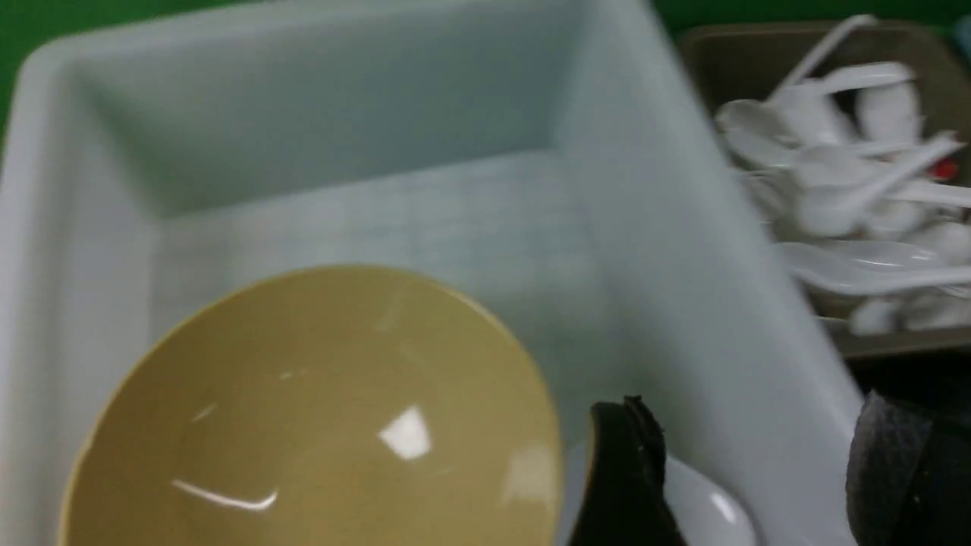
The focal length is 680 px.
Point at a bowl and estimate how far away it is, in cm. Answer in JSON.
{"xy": [331, 418], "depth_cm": 39.8}
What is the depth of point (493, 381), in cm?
37.3
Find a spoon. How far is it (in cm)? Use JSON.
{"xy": [831, 205], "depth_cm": 51.9}
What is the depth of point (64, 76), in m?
0.414
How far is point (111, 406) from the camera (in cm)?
31.7
